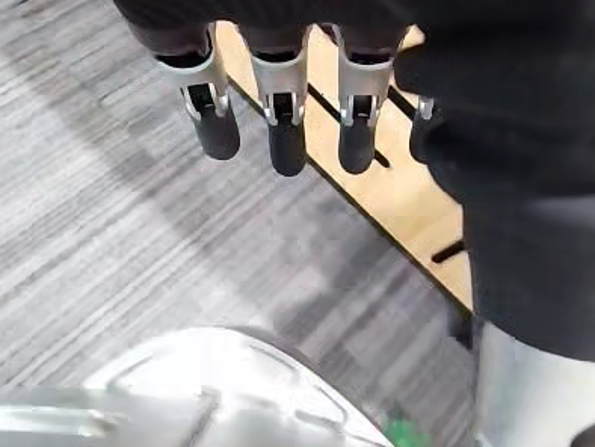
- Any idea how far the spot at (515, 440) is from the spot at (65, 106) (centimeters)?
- 72 centimeters or so.
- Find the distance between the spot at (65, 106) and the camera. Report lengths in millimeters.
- 673 millimeters.
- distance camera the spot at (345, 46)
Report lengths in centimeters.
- About 15 centimeters.
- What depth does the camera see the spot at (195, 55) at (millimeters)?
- Depth: 138 millimeters.
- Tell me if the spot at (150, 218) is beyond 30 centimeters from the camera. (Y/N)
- Y
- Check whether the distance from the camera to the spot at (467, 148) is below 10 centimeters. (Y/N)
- Y
